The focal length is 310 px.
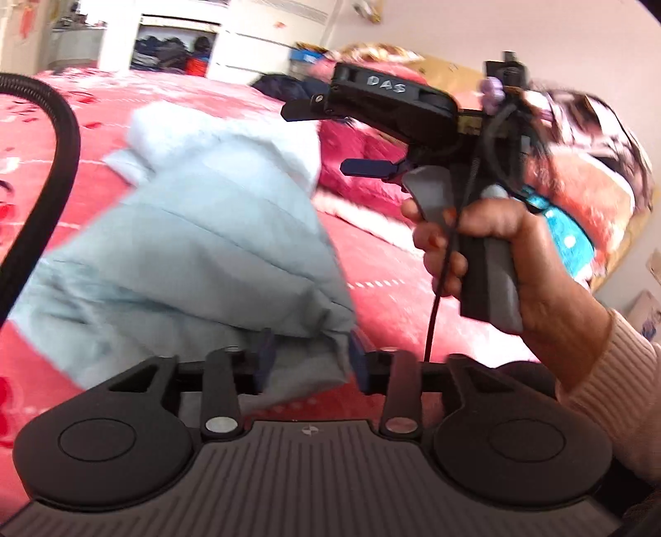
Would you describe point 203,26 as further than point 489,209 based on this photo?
Yes

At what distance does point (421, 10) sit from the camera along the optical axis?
1197 millimetres

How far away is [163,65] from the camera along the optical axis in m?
1.80

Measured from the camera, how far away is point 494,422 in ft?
0.18

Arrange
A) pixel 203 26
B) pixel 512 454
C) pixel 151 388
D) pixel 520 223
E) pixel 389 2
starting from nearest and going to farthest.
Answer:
1. pixel 512 454
2. pixel 151 388
3. pixel 520 223
4. pixel 389 2
5. pixel 203 26

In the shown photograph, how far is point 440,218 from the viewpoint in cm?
19.2

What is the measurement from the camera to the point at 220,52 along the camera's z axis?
5.978 feet

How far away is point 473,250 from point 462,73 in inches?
53.69

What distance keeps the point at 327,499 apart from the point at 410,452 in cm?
1.9

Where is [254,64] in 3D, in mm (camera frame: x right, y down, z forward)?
(-461, -1523, 1995)

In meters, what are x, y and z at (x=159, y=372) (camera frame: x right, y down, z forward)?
(-0.046, 0.033, 0.079)

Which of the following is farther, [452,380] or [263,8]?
[263,8]

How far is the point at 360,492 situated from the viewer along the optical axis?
4.3cm

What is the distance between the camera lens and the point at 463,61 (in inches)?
42.79

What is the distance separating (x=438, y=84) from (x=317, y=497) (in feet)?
4.99

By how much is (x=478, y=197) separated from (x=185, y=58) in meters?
2.45

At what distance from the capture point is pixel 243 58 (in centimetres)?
193.0

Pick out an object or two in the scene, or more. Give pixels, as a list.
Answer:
- black cable (65, 165)
- light blue padded jacket (198, 247)
- red bedspread (413, 269)
